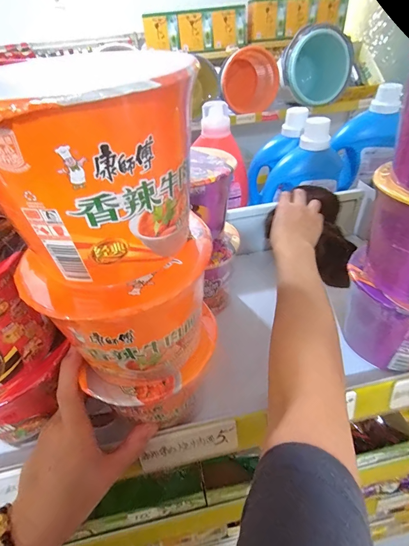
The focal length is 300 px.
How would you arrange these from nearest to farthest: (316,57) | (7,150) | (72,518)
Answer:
(7,150) → (72,518) → (316,57)

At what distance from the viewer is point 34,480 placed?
247 mm

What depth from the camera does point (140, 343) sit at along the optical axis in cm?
20.0

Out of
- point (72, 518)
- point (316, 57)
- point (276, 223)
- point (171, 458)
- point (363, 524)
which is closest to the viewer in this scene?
point (363, 524)

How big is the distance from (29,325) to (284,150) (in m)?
0.651

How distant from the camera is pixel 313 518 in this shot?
158 millimetres

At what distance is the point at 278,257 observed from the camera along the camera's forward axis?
38.4 centimetres

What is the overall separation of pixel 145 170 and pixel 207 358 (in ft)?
0.573

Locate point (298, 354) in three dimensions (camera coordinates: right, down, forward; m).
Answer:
(0.079, 0.069, 0.252)

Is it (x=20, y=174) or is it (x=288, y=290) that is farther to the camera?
(x=288, y=290)

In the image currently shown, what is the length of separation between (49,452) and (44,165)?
0.238 meters

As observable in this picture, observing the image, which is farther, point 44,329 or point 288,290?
point 288,290

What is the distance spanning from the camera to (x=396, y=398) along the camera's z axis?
0.323m

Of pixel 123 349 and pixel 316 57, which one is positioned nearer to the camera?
pixel 123 349

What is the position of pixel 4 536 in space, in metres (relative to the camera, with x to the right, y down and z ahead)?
(-0.152, 0.200, 0.228)

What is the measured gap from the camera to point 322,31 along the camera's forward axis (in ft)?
4.506

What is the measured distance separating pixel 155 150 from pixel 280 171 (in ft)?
1.864

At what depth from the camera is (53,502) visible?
0.238 meters

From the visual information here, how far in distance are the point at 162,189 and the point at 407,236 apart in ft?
0.722

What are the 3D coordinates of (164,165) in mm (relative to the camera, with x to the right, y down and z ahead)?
(-20, -54, 150)

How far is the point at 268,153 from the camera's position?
2.344ft

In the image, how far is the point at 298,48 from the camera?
1.408m
